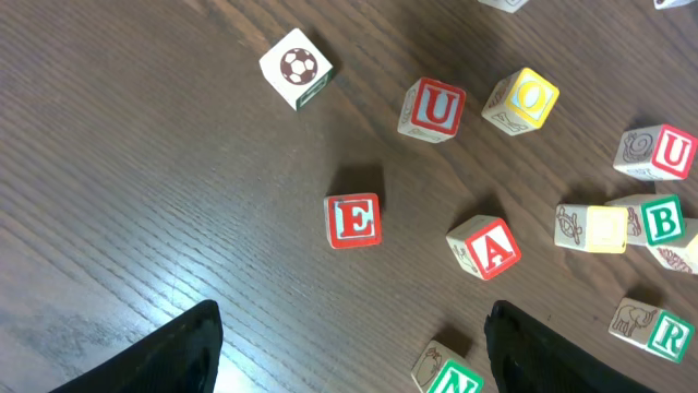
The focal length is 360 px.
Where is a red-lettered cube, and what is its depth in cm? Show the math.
Location: (352, 211)
Edge pixels: (326, 223), (380, 218)
Span in the image = sqrt((380 - 326)^2 + (223 - 218)^2) = 54 px
True span: about 3.1 cm
Distance from the camera = focal length * true span / span in the image = 360 * 3.1 / 54 = 20.7 cm
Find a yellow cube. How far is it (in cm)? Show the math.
Location: (521, 99)
Edge pixels: (497, 86), (546, 119)
Span in the image = sqrt((546 - 497)^2 + (119 - 86)^2) = 59 px
True span: about 3.9 cm
Distance from the camera = focal length * true span / span in the image = 360 * 3.9 / 59 = 23.8 cm
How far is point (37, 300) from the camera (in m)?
0.211
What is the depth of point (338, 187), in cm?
23.6
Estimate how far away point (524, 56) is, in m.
0.255
